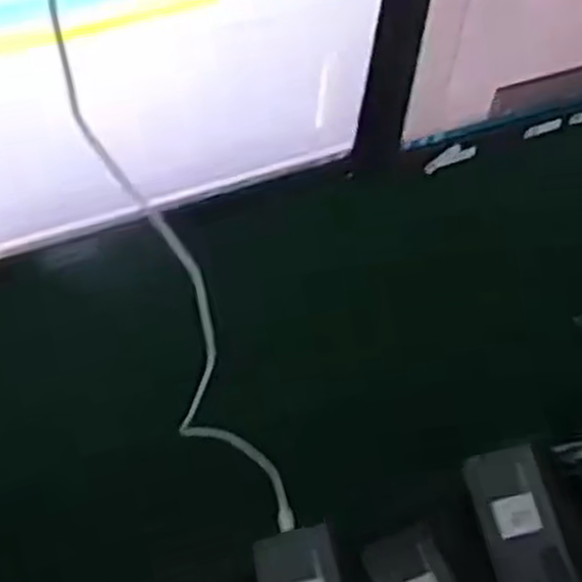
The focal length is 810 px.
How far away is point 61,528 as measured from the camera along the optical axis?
0.83m

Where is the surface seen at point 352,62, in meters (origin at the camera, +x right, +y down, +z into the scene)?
(0.040, -0.146, 0.517)

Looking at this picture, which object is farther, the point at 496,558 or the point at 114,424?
the point at 114,424

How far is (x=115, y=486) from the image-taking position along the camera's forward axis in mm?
848

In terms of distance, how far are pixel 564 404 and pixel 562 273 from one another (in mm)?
159

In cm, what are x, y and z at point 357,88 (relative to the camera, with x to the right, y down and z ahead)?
(4.4, -13.4, 53.5)

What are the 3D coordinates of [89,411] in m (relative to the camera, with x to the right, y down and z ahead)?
(-0.217, 0.130, 0.875)

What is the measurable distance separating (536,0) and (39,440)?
64.1cm

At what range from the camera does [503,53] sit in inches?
22.04

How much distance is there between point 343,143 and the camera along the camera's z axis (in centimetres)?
57.7

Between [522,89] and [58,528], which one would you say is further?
[58,528]

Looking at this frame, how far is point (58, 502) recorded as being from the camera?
0.84 m

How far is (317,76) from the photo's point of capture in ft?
1.72

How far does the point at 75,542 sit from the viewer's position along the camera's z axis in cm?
83.2

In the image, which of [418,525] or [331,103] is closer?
[331,103]

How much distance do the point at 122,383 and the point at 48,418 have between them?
84 millimetres

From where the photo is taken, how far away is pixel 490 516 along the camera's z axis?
785mm

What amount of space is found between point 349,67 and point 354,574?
477mm

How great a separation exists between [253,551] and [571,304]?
48.9 cm

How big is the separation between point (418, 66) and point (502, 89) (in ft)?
0.29

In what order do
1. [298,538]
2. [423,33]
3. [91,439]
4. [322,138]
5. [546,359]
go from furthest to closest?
[546,359] > [91,439] > [298,538] > [322,138] > [423,33]

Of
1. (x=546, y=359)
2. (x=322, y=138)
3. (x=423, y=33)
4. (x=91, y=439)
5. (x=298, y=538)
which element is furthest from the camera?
(x=546, y=359)

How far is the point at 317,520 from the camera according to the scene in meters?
0.78
